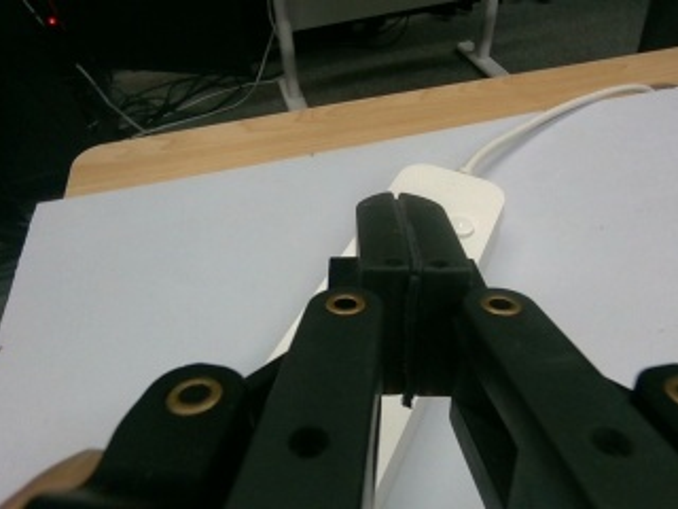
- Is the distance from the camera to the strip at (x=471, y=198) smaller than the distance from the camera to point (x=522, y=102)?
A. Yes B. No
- A. Yes
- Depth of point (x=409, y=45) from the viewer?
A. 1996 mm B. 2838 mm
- A. 1996 mm
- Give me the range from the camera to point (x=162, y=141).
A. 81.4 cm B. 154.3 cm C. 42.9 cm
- C. 42.9 cm
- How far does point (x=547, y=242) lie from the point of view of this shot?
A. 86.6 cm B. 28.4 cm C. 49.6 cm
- B. 28.4 cm
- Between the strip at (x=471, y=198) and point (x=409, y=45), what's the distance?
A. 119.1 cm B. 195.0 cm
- B. 195.0 cm
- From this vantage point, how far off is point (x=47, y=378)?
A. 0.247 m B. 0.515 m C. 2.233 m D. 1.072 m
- A. 0.247 m
